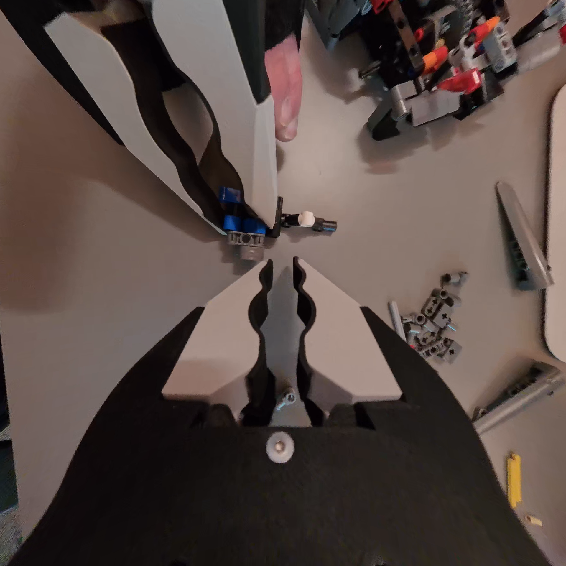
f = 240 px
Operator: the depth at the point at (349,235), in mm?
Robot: 170 millimetres.
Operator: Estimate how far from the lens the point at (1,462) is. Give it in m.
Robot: 0.267 metres.
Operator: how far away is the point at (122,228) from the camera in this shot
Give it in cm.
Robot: 14.8 centimetres.
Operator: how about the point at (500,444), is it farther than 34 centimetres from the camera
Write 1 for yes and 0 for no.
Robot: 0
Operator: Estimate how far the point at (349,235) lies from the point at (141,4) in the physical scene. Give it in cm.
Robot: 15.1 centimetres.
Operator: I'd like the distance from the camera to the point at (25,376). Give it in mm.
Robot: 145 millimetres.
